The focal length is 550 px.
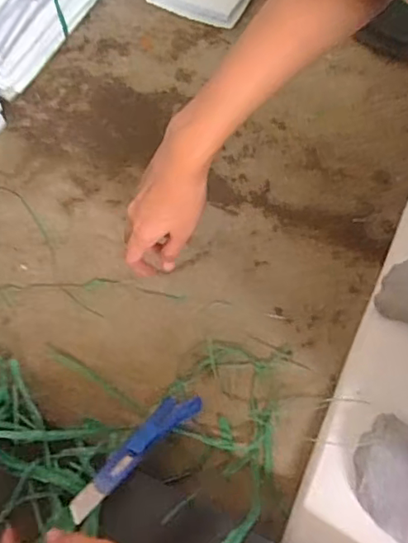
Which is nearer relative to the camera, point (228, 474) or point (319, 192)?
point (228, 474)

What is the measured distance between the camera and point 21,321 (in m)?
0.598

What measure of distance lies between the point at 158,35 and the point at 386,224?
41.1cm

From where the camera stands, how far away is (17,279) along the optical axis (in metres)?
0.610

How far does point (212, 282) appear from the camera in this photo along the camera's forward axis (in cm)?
61.8

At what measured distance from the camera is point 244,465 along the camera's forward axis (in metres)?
0.538

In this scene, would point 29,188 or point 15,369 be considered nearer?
point 15,369

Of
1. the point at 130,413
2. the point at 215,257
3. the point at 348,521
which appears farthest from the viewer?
the point at 215,257

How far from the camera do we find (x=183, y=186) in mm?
417

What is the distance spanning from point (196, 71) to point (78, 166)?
0.702 feet

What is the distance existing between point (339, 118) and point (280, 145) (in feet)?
0.306

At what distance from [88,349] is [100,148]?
25.5 cm

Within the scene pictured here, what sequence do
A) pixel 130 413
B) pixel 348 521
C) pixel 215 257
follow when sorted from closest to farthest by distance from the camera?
pixel 348 521 < pixel 130 413 < pixel 215 257

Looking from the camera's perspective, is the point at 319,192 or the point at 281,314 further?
the point at 319,192

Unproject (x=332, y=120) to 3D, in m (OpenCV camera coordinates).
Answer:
(0.170, -0.201, 0.712)

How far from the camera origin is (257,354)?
1.929 feet

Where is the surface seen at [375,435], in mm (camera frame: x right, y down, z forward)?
(155, 146, 511)

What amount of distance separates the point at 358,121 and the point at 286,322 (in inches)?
11.85

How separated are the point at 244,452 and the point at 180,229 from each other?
0.240 meters

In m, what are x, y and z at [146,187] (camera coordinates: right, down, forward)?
(-0.046, -0.068, 0.437)

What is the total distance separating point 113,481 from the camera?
479 mm

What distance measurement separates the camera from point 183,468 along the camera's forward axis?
538mm

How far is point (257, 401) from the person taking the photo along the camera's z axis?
0.573 metres
